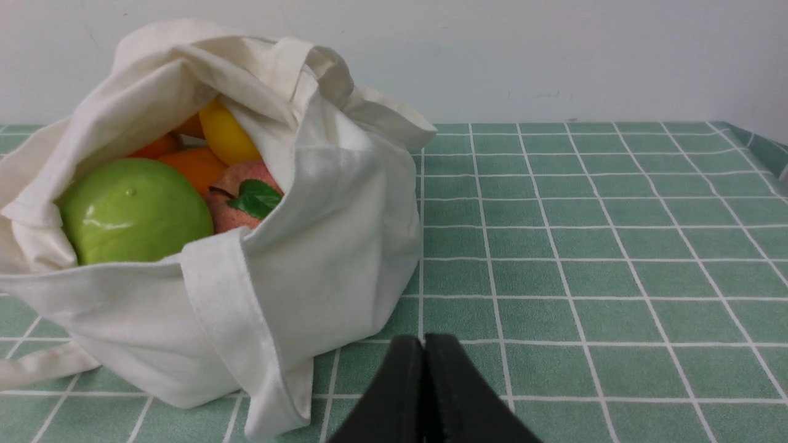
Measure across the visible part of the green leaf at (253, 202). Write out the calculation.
Real size ~ 2.2 cm
Endpoints: (246, 212), (267, 185)
Apparent size = sqrt((267 - 246)**2 + (212 - 185)**2) = 34 px
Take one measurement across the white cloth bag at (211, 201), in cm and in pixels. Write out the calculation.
Real size ~ 21.2 cm
Endpoints: (170, 404), (245, 35)
Apparent size = sqrt((245 - 170)**2 + (404 - 35)**2) = 377 px
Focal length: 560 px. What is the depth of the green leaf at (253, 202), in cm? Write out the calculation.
Distance from the camera = focal length * real size / apparent size = 560 * 2.2 / 34 = 36.2 cm
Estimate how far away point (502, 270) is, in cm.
39.9
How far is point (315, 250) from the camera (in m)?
0.264
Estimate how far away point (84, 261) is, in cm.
28.2
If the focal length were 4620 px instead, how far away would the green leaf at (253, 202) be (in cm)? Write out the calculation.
Distance from the camera = focal length * real size / apparent size = 4620 * 2.2 / 34 = 298.9 cm
